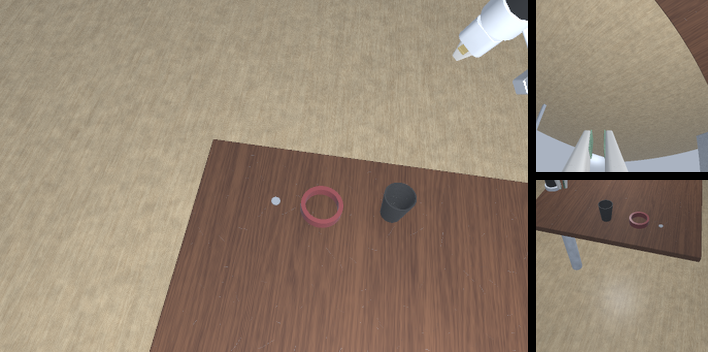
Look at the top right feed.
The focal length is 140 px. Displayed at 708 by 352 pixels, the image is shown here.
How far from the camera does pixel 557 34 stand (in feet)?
3.94

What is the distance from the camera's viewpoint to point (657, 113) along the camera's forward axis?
2.17m

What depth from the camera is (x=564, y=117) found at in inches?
102.01

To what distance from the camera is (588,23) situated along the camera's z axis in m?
1.11

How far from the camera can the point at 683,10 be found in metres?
0.29

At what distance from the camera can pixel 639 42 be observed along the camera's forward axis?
1232mm

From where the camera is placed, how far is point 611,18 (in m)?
1.07

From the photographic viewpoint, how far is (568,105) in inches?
86.46
